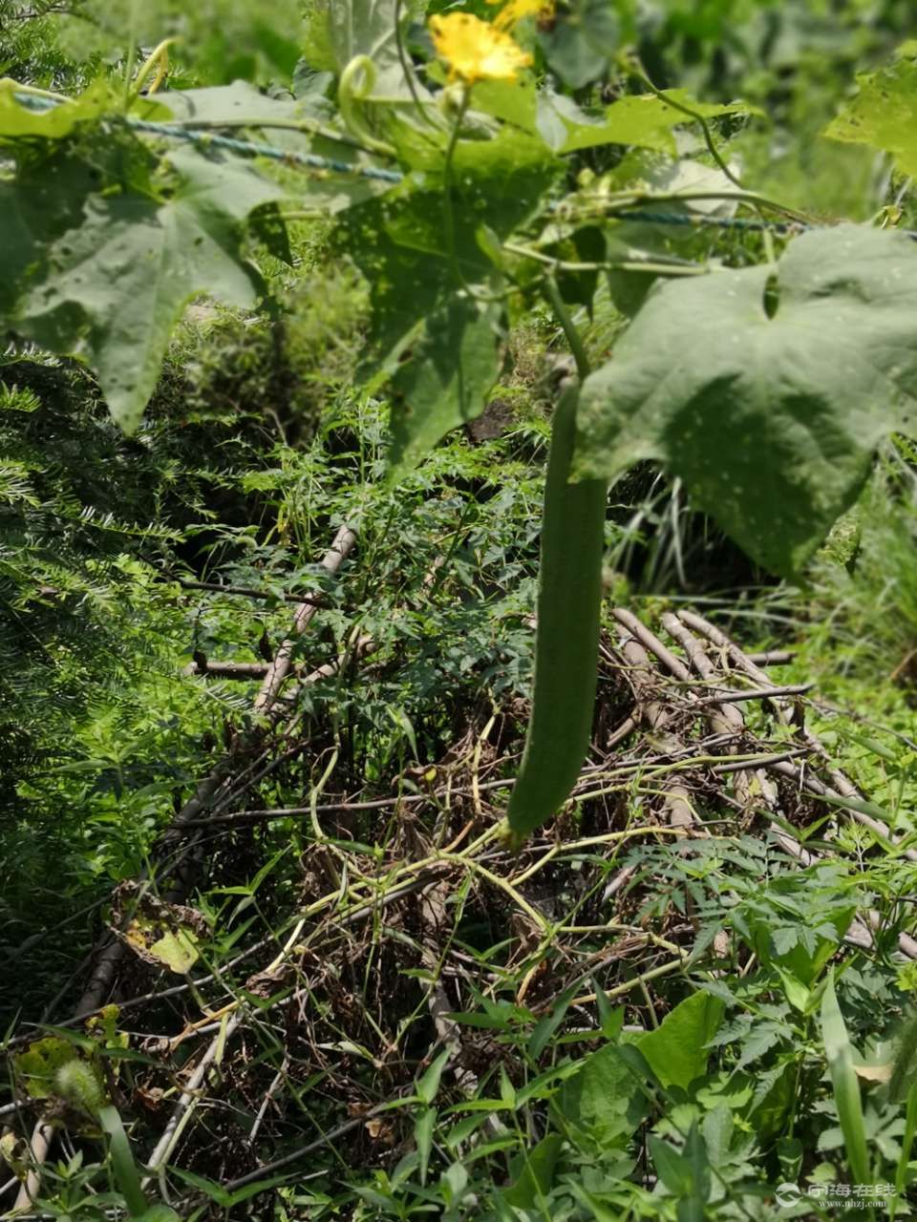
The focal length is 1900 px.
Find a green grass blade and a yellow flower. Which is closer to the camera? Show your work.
Green grass blade: pixel (843, 1085), depth ≈ 168.9 cm
Yellow flower: pixel (476, 49), depth ≈ 132.6 cm
Comparison: 132.6 < 168.9
Answer: yellow flower
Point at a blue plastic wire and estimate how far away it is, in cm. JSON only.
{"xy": [235, 144], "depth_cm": 144.8}
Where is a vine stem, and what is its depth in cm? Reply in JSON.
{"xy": [448, 187], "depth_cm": 140.5}
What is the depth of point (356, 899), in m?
2.146
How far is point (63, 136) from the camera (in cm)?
144.0
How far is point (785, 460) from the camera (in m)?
1.329
